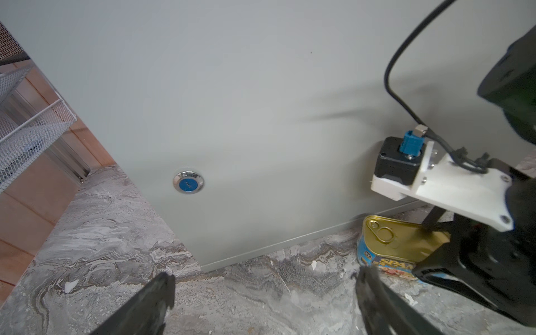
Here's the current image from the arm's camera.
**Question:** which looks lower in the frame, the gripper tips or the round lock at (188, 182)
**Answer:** In the frame, the gripper tips appear lower than the round lock at (188, 182).

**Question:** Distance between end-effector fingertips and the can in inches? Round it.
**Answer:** 9 in from the fingertips.

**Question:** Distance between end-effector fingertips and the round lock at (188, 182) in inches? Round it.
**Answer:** 4 in from the fingertips.

